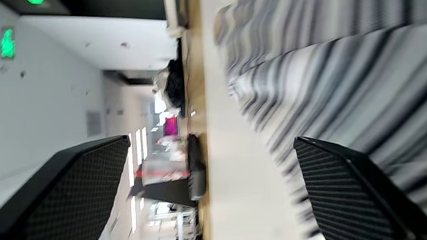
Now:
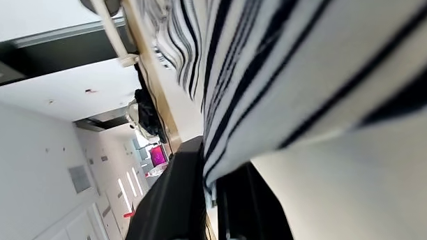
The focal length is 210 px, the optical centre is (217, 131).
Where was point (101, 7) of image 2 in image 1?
out of view
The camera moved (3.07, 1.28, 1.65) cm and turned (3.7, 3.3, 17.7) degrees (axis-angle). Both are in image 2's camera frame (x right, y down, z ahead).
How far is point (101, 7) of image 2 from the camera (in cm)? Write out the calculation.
Same point in image 1: out of view, so can't triangulate
Estimated depth ~ 55.2 cm
